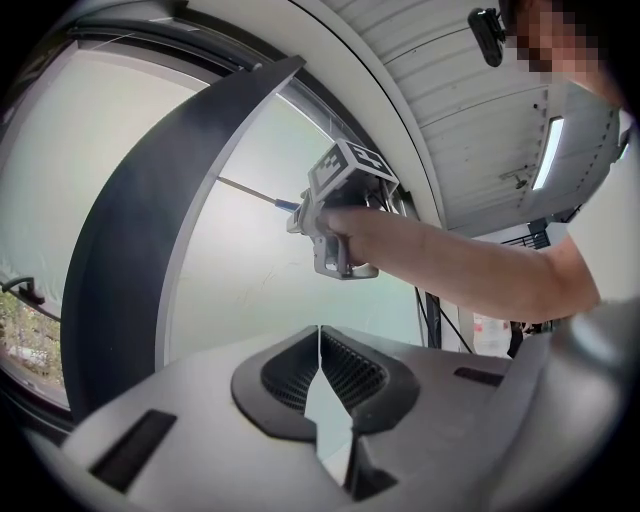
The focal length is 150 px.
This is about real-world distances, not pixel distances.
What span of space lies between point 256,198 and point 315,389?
460 mm

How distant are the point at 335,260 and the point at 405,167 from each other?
1647 mm

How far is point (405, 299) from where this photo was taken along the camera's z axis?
2.869 ft

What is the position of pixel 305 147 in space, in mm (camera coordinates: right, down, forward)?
(-41, -377, 475)

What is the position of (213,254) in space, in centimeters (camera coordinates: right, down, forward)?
(-17.1, 0.2, 22.2)

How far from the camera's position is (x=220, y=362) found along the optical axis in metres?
0.19

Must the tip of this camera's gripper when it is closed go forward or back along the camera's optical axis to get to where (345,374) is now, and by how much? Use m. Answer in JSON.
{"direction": "back", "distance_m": 0.034}

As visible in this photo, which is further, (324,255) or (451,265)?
(324,255)

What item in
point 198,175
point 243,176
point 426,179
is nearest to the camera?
point 198,175

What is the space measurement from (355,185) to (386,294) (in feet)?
2.08

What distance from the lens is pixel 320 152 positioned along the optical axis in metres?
0.54

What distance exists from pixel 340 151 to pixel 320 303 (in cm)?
32.1

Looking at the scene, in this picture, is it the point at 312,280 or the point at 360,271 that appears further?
the point at 312,280

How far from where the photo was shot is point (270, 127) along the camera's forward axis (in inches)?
14.78

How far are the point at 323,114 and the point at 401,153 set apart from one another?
80.4cm

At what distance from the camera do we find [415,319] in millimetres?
997

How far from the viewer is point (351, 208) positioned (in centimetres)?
17.7

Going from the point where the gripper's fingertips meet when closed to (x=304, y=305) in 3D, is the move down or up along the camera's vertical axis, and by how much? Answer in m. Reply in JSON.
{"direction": "down", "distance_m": 0.064}

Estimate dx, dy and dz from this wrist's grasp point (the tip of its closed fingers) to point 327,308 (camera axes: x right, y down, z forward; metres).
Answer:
(0.019, 0.089, 0.266)

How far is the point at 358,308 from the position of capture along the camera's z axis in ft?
1.56

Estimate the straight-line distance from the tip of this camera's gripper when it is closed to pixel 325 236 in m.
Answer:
0.11

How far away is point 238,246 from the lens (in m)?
0.26

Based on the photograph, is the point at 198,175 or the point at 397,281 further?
the point at 397,281

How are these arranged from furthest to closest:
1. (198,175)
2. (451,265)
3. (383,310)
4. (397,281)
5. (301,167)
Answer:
(397,281) > (383,310) > (301,167) > (198,175) > (451,265)

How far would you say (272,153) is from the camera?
360 millimetres

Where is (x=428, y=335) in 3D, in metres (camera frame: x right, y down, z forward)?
(1.000, 0.741, 1.081)

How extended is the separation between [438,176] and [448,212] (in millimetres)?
1038
